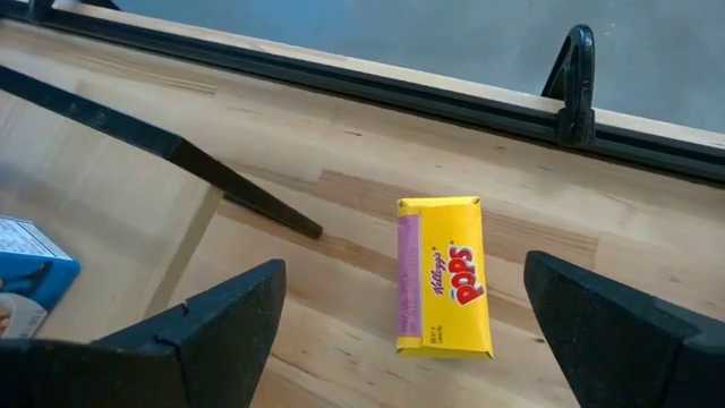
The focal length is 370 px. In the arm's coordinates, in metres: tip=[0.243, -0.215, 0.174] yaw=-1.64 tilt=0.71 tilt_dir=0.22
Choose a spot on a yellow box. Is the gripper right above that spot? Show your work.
Yellow box: at (441, 278)
Where the gripper would land: (424, 286)
Offset right in the image ≈ 0.008 m
Offset up in the image ≈ 0.004 m
Image right, in the arm's axes = (cos(yaw), sin(yaw)) = (cos(-1.64), sin(-1.64)) = (-0.069, -0.998)
Image up, in the arm's axes = (-sin(yaw), cos(yaw)) = (0.998, -0.069)
Move = offset right × image right + offset up × image up = 0.008 × (-0.069, -0.998) + 0.004 × (0.998, -0.069) = (0.003, -0.008) m
Target = tip + move = (0.243, -0.215) + (0.003, -0.008) = (0.246, -0.223) m
Distance to move = √(0.003² + (-0.008)²) = 0.009 m
Lined up (within 0.02 m)? 0.009 < 0.02, so yes
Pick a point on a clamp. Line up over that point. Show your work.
Clamp: at (577, 78)
Where the gripper would land: (424, 286)
Offset right in the image ≈ 0.111 m
Offset up in the image ≈ 0.155 m
Image right, in the arm's axes = (cos(yaw), sin(yaw)) = (cos(-1.64), sin(-1.64)) = (-0.069, -0.998)
Image up, in the arm's axes = (-sin(yaw), cos(yaw)) = (0.998, -0.069)
Move = offset right × image right + offset up × image up = 0.111 × (-0.069, -0.998) + 0.155 × (0.998, -0.069) = (0.147, -0.121) m
Target = tip + move = (0.243, -0.215) + (0.147, -0.121) = (0.390, -0.336) m
Distance to move = √(0.147² + (-0.121)²) = 0.190 m
Already lined up (within 0.02 m)? 0.190 ≥ 0.02, so no
